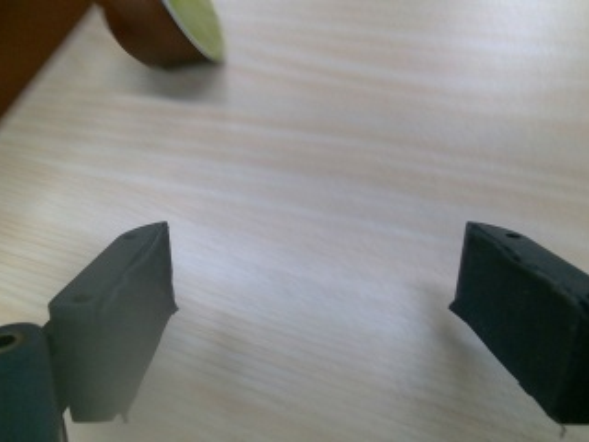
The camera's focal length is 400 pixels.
[request] How far does the spot at (232,218) lie from the point of view of this shot? Use mm. No need to be exact. Answer in a sentence.
[reply] The distance from the camera to the spot at (232,218) comes out to 149 mm.
[request] I want to know how far the spot at (427,159) is from the camera. Use mm. No need to be exact. Answer in a sentence.
[reply] The estimated depth of the spot at (427,159) from the camera is 154 mm.
[request] Estimate depth: the spot at (481,46). Use mm. No need to be exact. Answer in a sentence.
[reply] The distance from the camera to the spot at (481,46) is 176 mm.
[request] How long would a straight line from the spot at (473,81) to the spot at (440,291) be? Use mm. No need to be exact. Answer in a sentence.
[reply] From the spot at (473,81) to the spot at (440,291) it is 93 mm.
[request] Check which of the spot at (416,308) and the spot at (473,81) is farther from the camera. Answer in a sentence.
[reply] In this photo, of the spot at (416,308) and the spot at (473,81), the more distant one is the spot at (473,81).
[request] Estimate how far from the lens the spot at (4,142) is. Use mm. No need to be exact. Answer in a sentence.
[reply] The spot at (4,142) lies at roughly 174 mm from the camera.
[request] Estimate depth: the spot at (440,291). Use mm. No need to be exact. Answer in a sentence.
[reply] The camera sees the spot at (440,291) at a depth of 131 mm.
